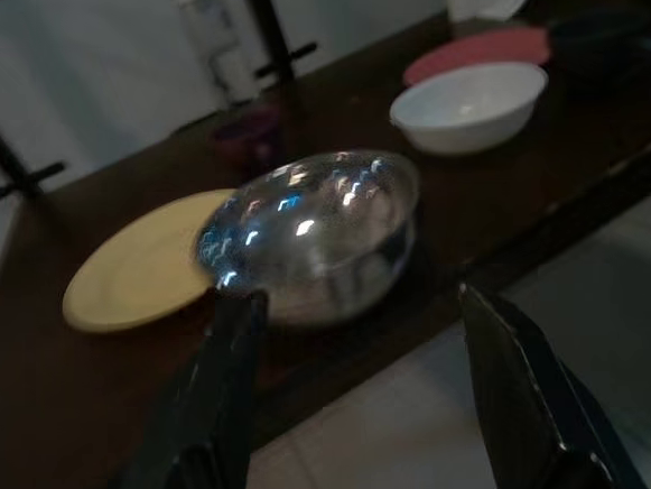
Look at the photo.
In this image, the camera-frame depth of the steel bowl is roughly 39.1 centimeters.
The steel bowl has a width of 18.6 centimeters.
